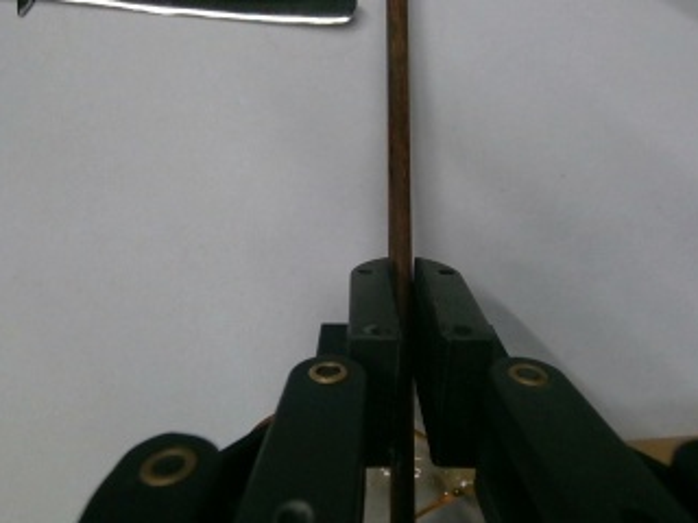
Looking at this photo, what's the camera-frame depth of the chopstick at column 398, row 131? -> It's 0.130 metres away.
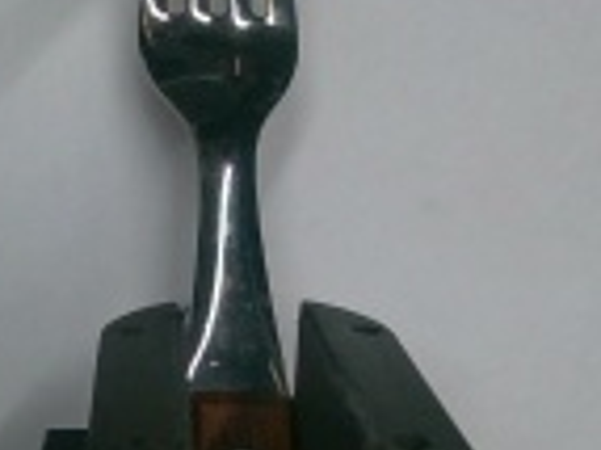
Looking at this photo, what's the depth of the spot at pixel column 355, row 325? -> It's 0.096 metres away.
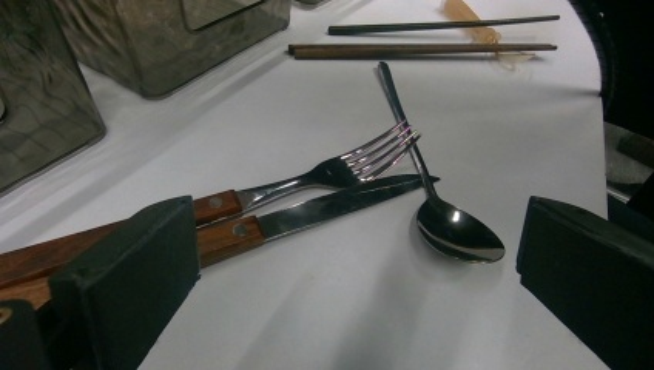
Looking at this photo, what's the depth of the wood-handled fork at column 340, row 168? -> It's 0.188 metres away.
